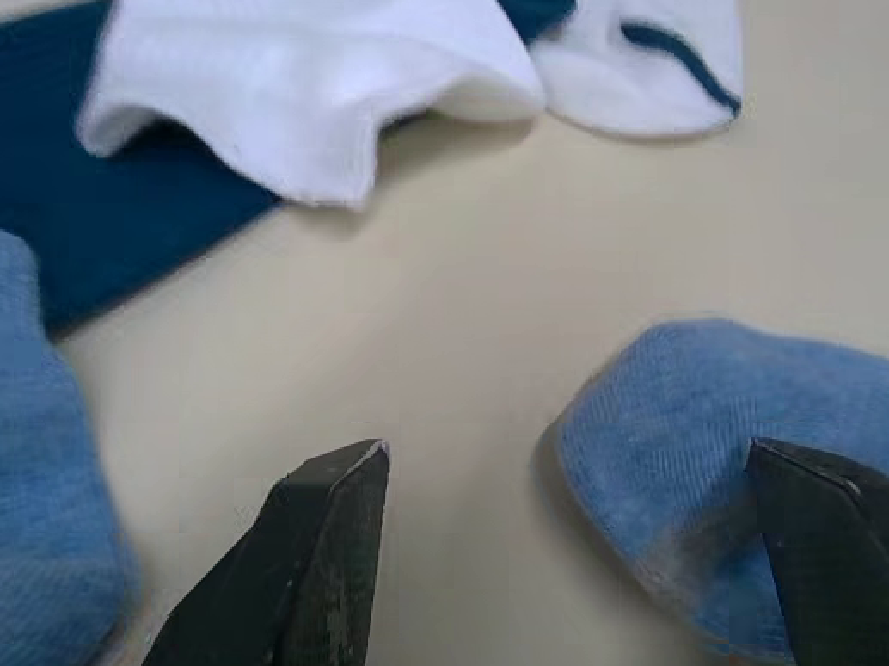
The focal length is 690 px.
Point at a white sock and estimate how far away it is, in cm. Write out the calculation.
Position in the image: (289, 76)
Endpoints: (88, 95), (542, 95)
Size in the image = 542 - 88 = 454 px
True size: about 9.8 cm
Depth = focal length * true size / size in the image = 690 * 9.8 / 454 = 14.9 cm
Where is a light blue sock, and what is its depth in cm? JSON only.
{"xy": [45, 572], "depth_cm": 8.5}
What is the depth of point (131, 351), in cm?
11.5
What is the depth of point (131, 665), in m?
0.09
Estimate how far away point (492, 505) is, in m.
0.11
